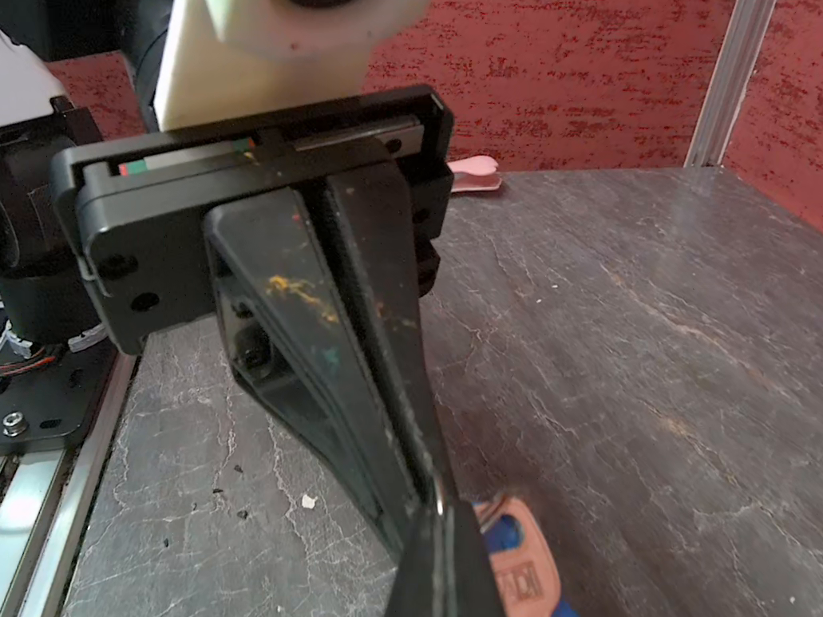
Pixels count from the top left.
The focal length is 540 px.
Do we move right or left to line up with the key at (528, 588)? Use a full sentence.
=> To center on the key at (528, 588), the arm must translate right.
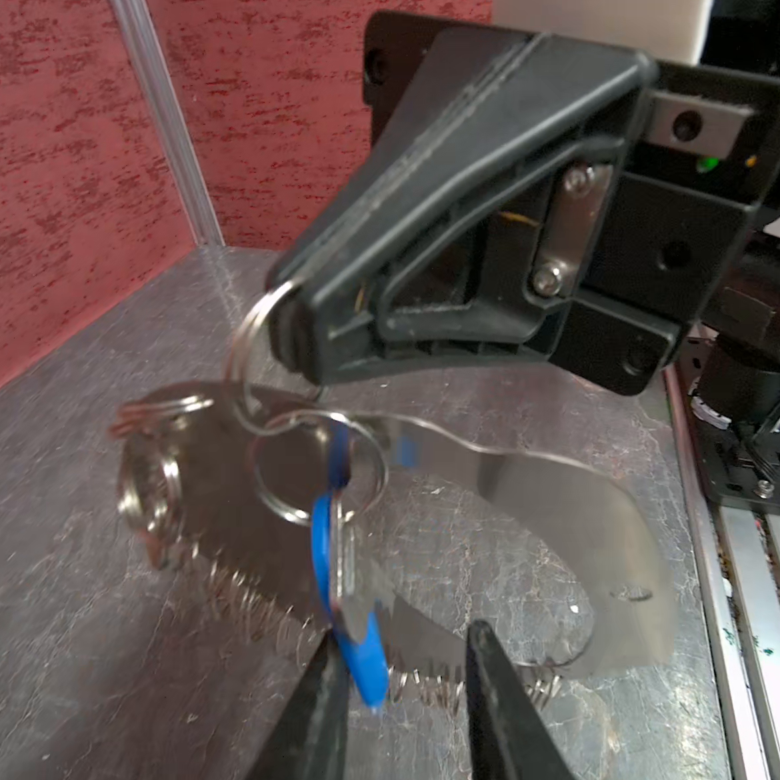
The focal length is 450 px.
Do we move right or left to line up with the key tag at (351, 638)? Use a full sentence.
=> To center on the key tag at (351, 638), the arm must translate left.
